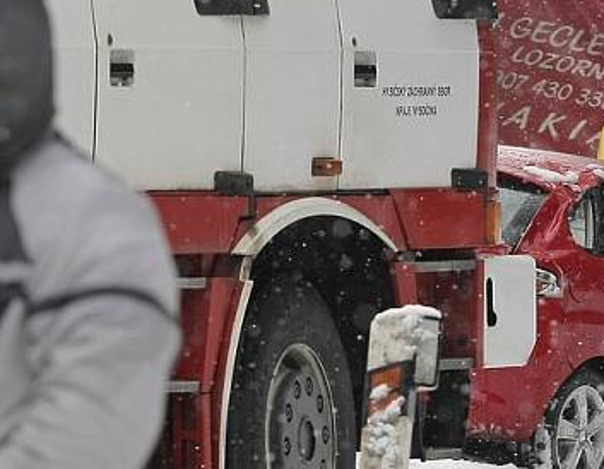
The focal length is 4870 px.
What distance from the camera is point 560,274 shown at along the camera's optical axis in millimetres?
22739

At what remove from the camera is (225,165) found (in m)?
16.2

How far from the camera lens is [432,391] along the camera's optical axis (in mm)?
18228

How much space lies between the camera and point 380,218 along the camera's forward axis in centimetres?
1722

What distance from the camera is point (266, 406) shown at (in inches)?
639

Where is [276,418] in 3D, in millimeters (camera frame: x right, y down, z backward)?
(-87, 625, -16542)

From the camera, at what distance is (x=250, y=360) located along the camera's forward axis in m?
16.3

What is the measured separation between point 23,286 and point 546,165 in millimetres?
17641

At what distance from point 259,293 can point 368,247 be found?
3.15 feet

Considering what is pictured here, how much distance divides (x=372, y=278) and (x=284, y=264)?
2.01 feet

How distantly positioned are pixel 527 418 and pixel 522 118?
15.0 meters

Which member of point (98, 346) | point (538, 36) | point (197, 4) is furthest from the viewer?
point (538, 36)

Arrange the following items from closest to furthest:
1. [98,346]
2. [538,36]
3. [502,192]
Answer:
1. [98,346]
2. [502,192]
3. [538,36]

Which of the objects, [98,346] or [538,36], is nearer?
[98,346]

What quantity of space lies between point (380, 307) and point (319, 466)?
949 millimetres

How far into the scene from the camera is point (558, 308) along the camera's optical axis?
22552mm

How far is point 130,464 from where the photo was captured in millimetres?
6526

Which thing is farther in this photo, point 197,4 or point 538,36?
point 538,36

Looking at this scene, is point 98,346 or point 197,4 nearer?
point 98,346

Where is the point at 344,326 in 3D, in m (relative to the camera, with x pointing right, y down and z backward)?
(0.16, 0.34, -18.10)

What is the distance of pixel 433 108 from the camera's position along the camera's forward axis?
680 inches

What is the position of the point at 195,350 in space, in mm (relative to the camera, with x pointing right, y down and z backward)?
(-345, 375, -15838)

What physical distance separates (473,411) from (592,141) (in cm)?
1511
